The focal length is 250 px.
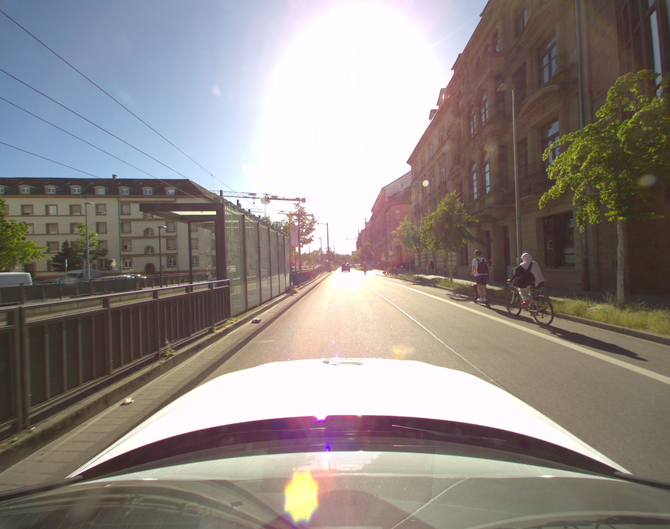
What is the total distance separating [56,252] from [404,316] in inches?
2436

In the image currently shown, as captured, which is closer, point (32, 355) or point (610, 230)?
point (32, 355)

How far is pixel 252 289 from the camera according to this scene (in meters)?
7.54

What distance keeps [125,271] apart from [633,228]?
6000cm

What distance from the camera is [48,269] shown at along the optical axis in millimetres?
42878

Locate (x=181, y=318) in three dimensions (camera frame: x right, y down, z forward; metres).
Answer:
(-2.46, 0.86, 3.89)

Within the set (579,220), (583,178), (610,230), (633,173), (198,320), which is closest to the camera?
(198,320)

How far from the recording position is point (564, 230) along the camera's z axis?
11703 millimetres

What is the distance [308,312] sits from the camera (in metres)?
8.03

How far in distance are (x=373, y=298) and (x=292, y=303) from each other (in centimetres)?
366

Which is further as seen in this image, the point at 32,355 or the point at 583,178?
the point at 583,178

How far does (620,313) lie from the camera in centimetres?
595

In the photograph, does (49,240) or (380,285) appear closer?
(380,285)

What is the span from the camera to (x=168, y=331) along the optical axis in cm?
363

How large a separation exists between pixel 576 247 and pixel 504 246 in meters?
5.44

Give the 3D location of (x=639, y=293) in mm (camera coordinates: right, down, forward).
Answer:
(10685, 1068, 8942)

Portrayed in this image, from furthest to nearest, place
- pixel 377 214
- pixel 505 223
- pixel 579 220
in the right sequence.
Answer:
pixel 377 214
pixel 505 223
pixel 579 220

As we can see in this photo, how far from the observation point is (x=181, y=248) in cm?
4567

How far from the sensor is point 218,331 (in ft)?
15.9

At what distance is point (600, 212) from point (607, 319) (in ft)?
10.3

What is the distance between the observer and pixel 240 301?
6434 mm

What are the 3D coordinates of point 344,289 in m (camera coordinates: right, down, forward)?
(0.29, 1.60, 15.28)

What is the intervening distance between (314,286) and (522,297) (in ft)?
39.9
